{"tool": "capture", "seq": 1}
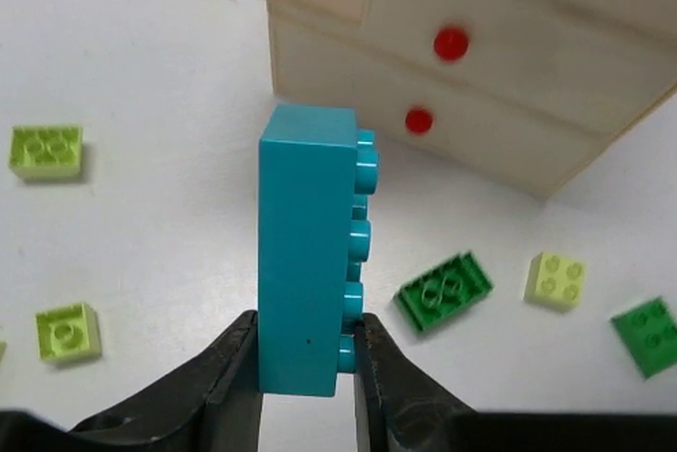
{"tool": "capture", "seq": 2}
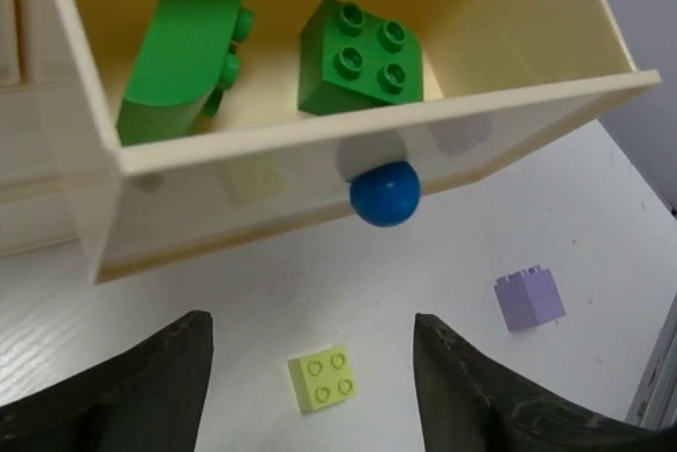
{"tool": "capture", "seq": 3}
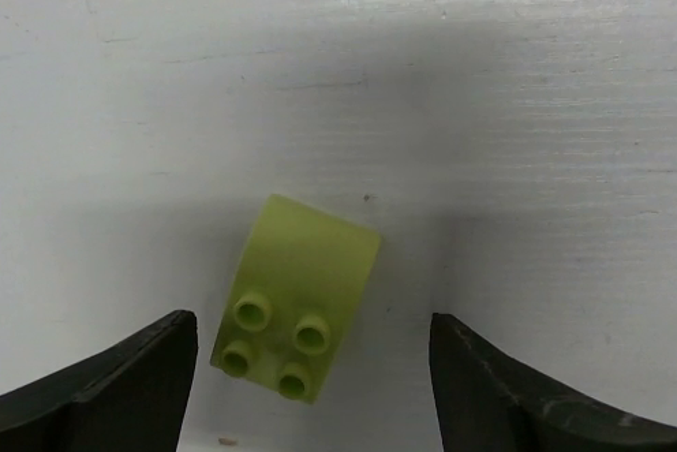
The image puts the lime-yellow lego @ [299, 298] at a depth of thirteen centimetres.
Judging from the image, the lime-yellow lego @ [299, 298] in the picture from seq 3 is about five centimetres long.
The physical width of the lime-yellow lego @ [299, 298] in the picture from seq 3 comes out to three centimetres.
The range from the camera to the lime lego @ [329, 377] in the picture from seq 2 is thirty-two centimetres.
